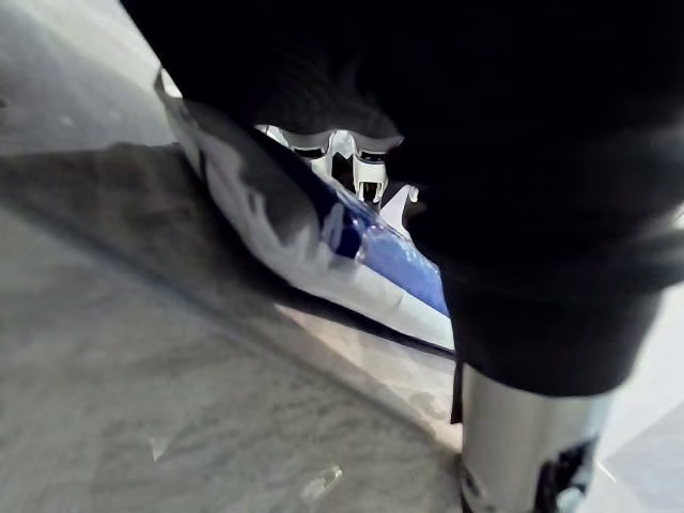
How much distance lies between point <65, 217> and point <189, 354>, point to point? (Unit: inches) Tell me briefly.

The real-world distance between point <65, 217> and point <189, 354> is approximately 1.7 inches.

How much distance lies between point <601, 401> and point <130, 459>, point to point? (Unit: inches) Tell me briefly.

The real-world distance between point <601, 401> and point <130, 459> is approximately 3.9 inches.

How much distance lies between point <40, 181> and point <495, 348>, point to point? (Unit: inches) Tell me briefly.

The real-world distance between point <40, 181> and point <495, 348> is approximately 4.7 inches.

Range to point <189, 354>? (Unit: inches) Tell me briefly.

Looking through the camera, point <189, 354> is about 3.1 inches away.

